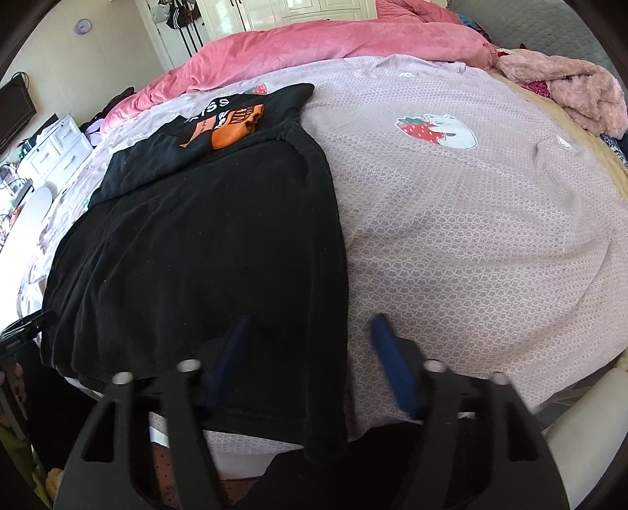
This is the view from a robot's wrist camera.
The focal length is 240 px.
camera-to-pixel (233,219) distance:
167 mm
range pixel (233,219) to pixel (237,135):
141 mm
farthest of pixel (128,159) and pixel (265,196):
pixel (128,159)
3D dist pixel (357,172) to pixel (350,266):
87 mm
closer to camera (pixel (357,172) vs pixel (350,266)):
pixel (350,266)
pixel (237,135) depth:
243 mm
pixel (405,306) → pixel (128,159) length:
449 mm
